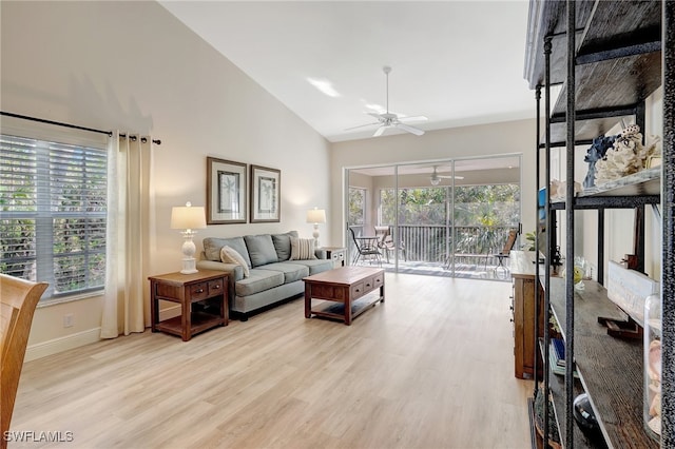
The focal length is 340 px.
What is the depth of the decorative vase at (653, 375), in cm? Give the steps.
Edges: (652, 294), (651, 435)
Physical span: about 31.1 cm
Apparent span = sqrt((652 - 651)^2 + (435 - 294)^2) = 141 px
Depth = focal length * physical span / apparent span = 340 * 31.1 / 141 = 75.0 cm
